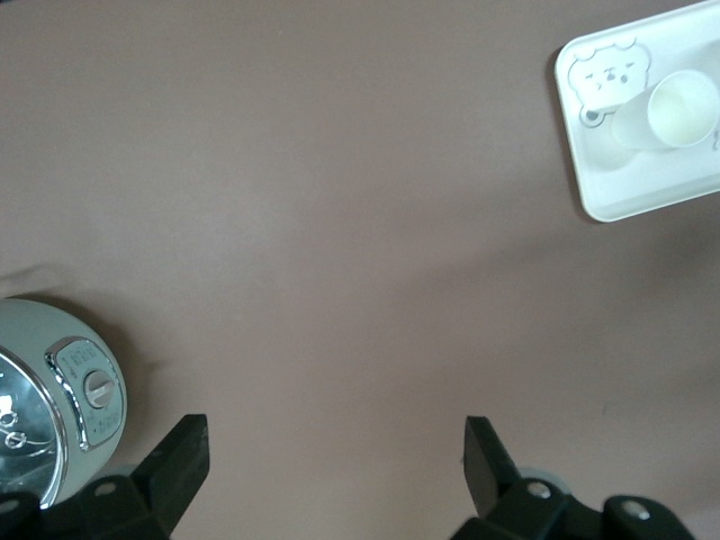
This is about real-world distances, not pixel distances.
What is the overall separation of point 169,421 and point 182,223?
25.5 cm

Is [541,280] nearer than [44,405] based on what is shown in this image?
No

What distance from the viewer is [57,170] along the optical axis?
0.513 meters

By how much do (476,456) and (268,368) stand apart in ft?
1.480

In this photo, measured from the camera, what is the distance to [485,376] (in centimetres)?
56.6

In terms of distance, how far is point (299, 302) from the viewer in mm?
544

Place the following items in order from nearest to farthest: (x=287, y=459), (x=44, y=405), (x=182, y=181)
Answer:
1. (x=44, y=405)
2. (x=182, y=181)
3. (x=287, y=459)

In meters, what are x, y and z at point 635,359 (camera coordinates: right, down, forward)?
(0.359, 0.112, 0.571)

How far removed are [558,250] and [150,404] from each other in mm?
555

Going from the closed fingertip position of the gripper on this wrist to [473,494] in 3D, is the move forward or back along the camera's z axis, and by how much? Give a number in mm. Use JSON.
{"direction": "back", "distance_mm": 28}

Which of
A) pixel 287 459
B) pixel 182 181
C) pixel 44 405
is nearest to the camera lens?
pixel 44 405

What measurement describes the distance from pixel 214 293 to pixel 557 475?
51.5cm

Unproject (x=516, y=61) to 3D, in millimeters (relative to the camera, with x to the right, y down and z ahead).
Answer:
(183, -255, 516)

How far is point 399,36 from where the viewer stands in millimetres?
508

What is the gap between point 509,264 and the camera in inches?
21.58

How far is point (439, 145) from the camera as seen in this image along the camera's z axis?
1.726ft

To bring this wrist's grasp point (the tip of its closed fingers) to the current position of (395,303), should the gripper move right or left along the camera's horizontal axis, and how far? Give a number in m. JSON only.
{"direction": "right", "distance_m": 0.050}

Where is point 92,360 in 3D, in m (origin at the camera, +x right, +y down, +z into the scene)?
(-0.296, 0.094, 0.472)

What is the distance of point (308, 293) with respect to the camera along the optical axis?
543 mm

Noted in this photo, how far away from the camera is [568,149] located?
1.746ft

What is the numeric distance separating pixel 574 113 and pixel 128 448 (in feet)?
2.300

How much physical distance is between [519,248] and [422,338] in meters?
0.166

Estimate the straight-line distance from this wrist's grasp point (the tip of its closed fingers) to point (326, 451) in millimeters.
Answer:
443

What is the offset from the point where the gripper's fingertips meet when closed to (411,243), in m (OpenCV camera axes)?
(0.069, -0.101, 0.376)

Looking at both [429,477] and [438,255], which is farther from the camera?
[429,477]

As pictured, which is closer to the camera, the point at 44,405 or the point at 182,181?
the point at 44,405

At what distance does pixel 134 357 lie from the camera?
21.49 inches
